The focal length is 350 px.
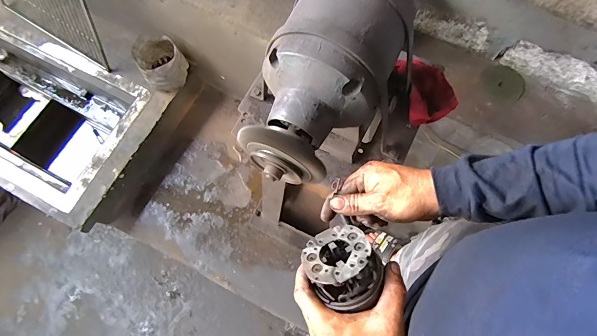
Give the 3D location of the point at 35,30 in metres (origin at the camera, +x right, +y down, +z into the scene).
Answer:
(-1.093, -0.570, 1.471)

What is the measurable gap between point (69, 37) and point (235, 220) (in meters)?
0.998

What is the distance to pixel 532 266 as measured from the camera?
241 millimetres

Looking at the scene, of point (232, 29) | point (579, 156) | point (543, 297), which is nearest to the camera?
point (543, 297)

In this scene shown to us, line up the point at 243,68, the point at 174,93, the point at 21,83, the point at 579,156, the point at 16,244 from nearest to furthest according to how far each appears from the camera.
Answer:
the point at 579,156
the point at 243,68
the point at 174,93
the point at 21,83
the point at 16,244

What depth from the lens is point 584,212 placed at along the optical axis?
1.037 feet

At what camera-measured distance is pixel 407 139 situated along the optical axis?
2.048 feet

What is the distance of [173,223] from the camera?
1.340 m

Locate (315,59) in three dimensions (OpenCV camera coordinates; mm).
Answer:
(20, -124, 406)

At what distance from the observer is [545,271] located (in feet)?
0.760

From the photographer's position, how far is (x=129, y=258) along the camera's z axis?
81.04 inches

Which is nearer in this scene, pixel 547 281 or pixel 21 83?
pixel 547 281

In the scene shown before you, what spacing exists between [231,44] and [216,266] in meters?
0.775

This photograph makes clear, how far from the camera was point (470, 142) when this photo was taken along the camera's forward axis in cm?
97.9

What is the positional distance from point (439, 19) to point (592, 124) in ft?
1.493

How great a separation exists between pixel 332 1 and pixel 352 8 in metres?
0.026

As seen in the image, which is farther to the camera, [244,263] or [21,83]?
[21,83]

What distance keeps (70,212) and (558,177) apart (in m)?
1.380

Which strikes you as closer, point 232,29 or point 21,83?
point 232,29

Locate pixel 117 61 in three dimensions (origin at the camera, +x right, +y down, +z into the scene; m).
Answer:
(-0.736, -0.433, 1.438)

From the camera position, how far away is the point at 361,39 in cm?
42.1

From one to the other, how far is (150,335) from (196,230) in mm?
1004

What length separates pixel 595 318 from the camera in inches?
7.43
